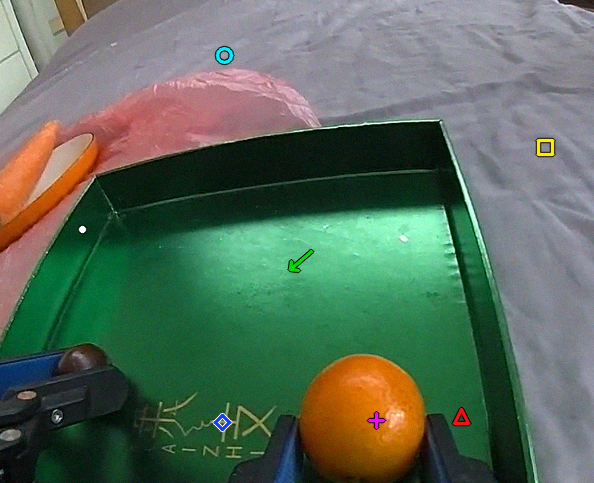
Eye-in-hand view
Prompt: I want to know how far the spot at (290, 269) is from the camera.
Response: 19.2 cm from the camera.

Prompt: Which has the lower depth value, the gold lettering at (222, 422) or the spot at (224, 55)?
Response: The gold lettering at (222, 422) is closer.

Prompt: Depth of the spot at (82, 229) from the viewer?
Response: Looks like 23.6 cm.

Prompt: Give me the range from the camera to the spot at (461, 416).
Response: Somewhere near 12.2 cm.

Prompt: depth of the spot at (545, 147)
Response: Maybe 21.7 cm.

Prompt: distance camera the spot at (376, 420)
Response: Roughly 9.6 cm.

